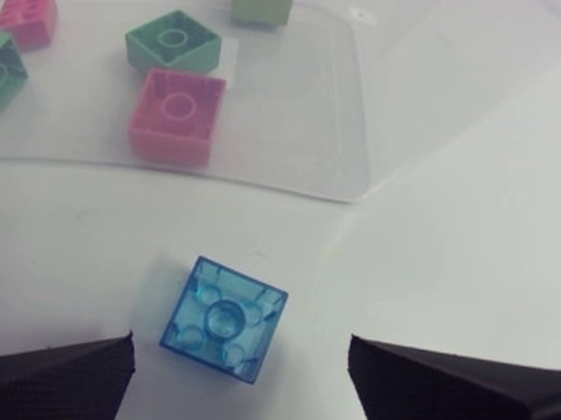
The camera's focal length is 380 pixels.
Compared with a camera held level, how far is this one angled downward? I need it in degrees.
63
